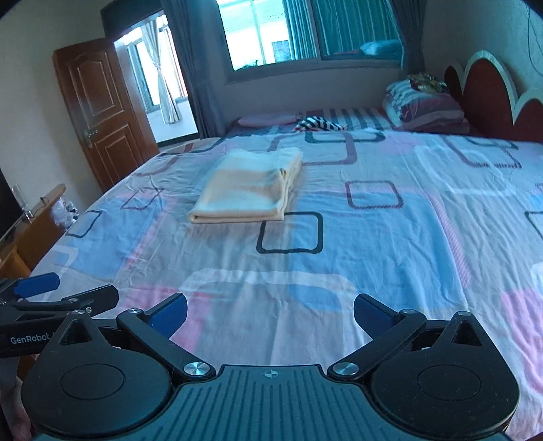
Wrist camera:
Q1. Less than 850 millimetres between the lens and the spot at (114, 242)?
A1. yes

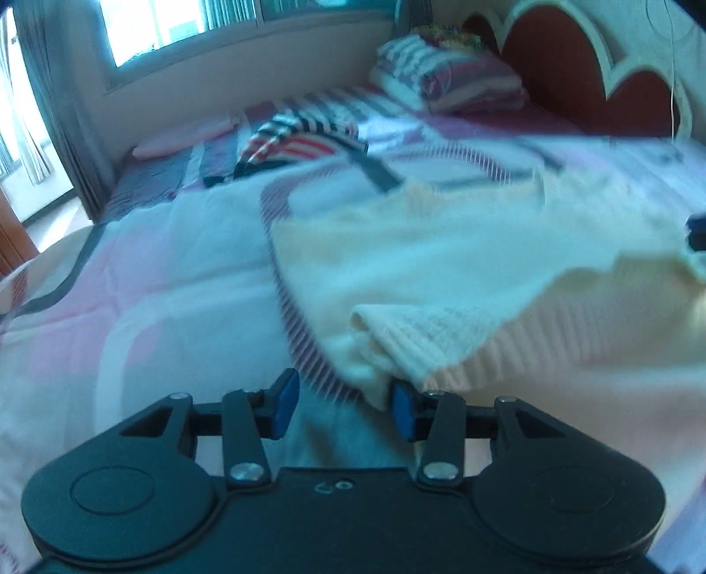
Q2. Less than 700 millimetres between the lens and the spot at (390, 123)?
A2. no

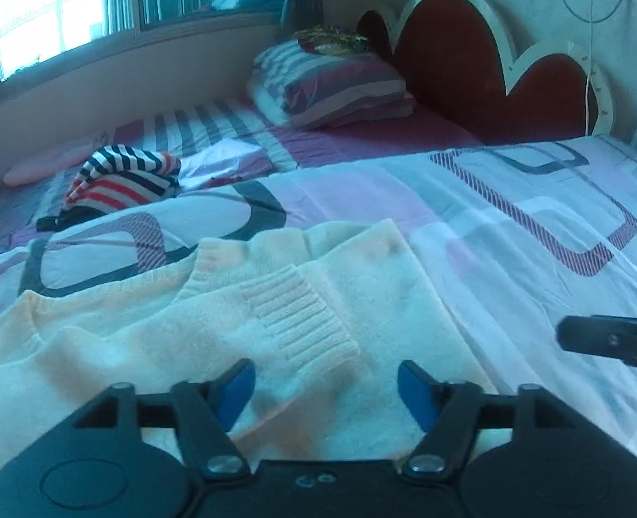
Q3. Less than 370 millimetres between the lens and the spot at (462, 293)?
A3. yes

